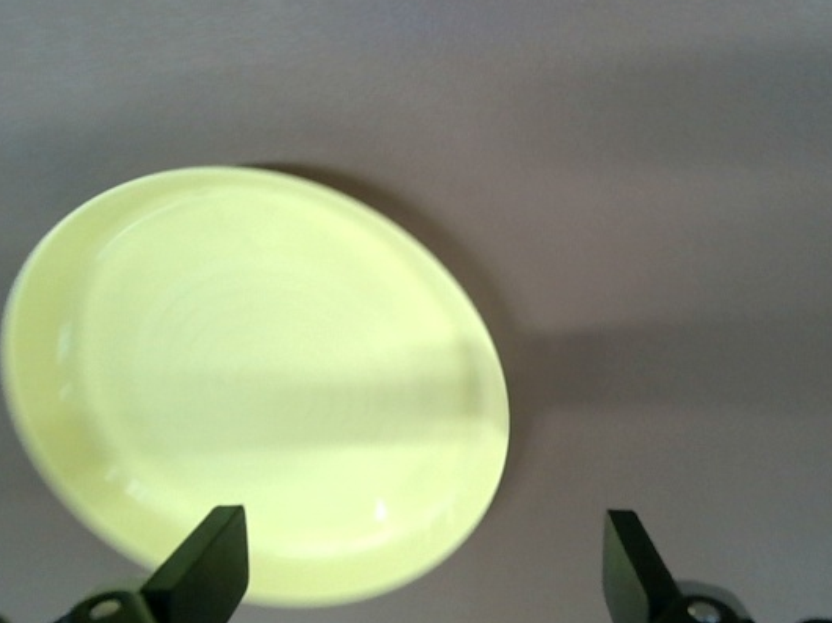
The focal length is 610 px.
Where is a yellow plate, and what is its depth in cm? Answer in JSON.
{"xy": [256, 380], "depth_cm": 23.3}
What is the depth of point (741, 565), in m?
0.260
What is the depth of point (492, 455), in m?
0.230
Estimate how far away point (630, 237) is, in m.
0.207
